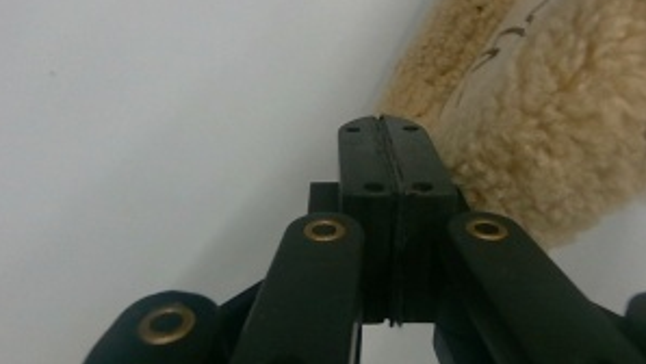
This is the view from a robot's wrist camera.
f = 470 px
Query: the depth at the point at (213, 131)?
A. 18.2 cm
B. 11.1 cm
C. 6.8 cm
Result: A
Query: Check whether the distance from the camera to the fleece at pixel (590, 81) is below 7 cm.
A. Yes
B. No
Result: B
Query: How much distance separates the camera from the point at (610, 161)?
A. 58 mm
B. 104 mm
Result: B
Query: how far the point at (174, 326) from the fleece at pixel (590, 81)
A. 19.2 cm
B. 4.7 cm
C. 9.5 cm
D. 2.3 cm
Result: C
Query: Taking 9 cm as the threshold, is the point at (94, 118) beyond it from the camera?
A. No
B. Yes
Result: B
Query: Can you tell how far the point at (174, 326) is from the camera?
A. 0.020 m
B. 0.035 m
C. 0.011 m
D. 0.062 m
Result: D
